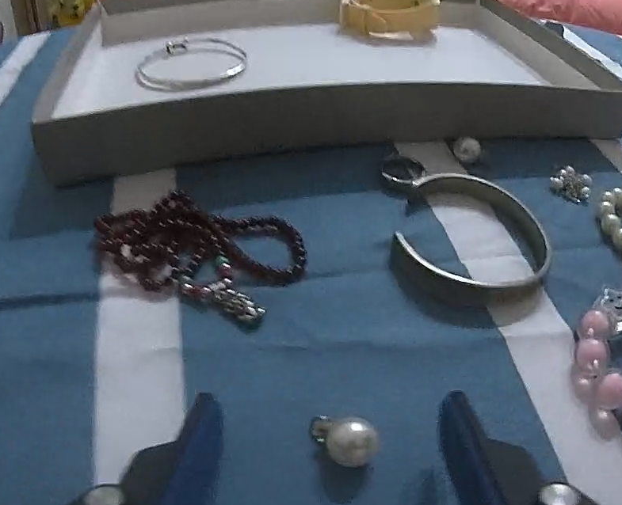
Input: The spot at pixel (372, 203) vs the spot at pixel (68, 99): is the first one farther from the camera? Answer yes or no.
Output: no
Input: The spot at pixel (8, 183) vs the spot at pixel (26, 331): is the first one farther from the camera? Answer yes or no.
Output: yes
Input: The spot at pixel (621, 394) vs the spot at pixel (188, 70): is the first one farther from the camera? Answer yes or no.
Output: no
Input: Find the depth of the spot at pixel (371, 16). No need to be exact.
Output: Close to 33 cm.
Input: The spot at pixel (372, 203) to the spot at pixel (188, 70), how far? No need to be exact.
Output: Close to 16 cm.
